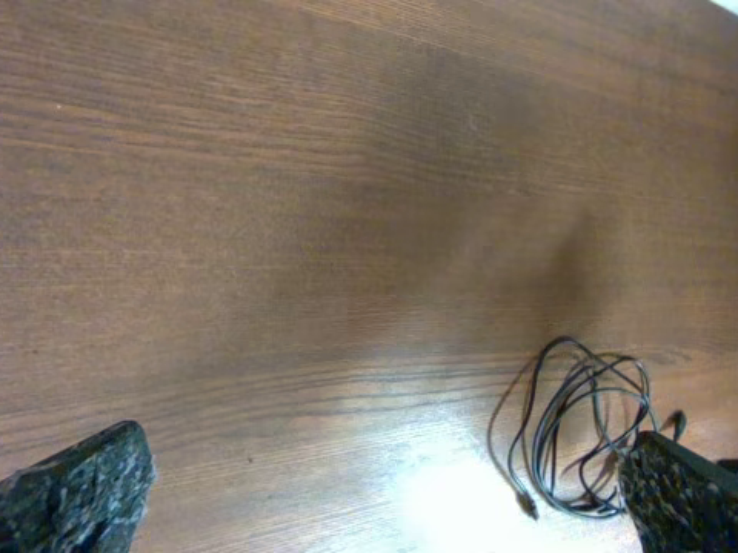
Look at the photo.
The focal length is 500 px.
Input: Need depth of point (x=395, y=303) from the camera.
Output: 364 mm
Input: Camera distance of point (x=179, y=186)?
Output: 294 mm
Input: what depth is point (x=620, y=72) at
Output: 482 mm
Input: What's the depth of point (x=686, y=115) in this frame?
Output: 540 mm
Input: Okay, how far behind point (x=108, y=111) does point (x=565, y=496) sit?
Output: 181 mm
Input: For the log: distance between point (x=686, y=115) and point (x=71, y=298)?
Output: 613 mm
